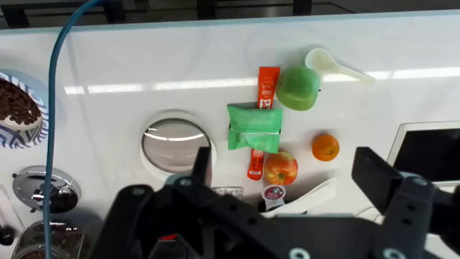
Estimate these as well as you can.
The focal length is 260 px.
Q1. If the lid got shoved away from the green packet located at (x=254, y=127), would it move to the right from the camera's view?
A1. no

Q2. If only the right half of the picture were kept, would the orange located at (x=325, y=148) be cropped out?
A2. no

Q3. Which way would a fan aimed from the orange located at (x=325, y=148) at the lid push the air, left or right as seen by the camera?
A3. left

